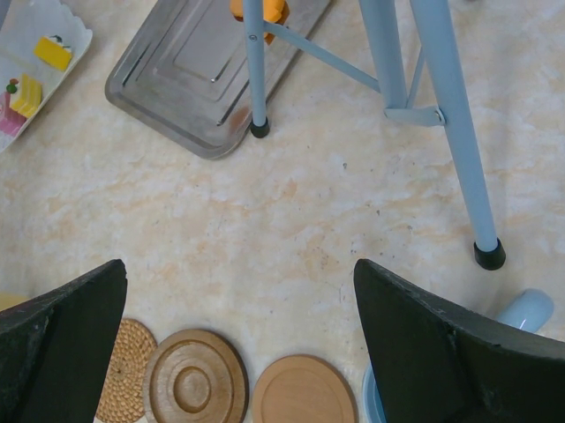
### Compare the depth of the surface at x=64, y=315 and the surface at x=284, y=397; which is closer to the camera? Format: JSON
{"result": "surface at x=64, y=315"}

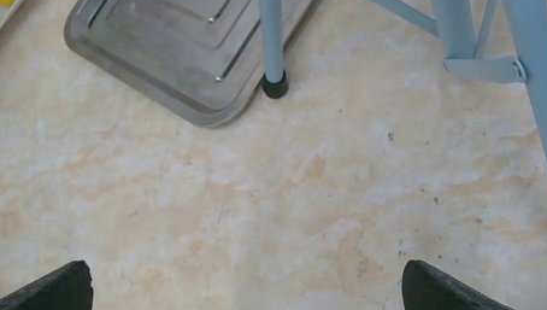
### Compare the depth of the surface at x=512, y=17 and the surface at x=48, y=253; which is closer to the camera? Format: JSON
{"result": "surface at x=512, y=17"}

